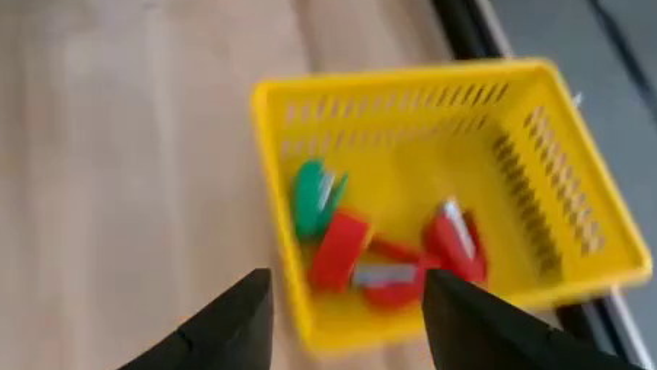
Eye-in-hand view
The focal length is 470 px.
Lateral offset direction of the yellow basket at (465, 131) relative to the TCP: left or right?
right
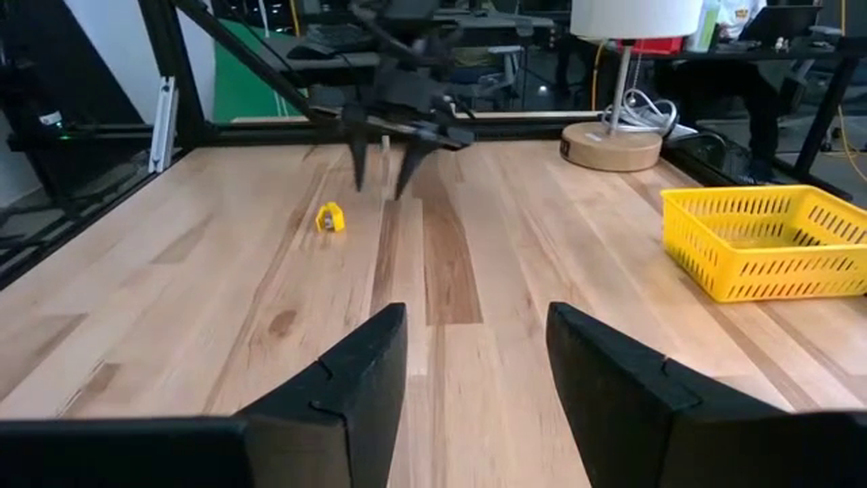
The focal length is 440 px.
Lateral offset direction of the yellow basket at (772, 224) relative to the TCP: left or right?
right
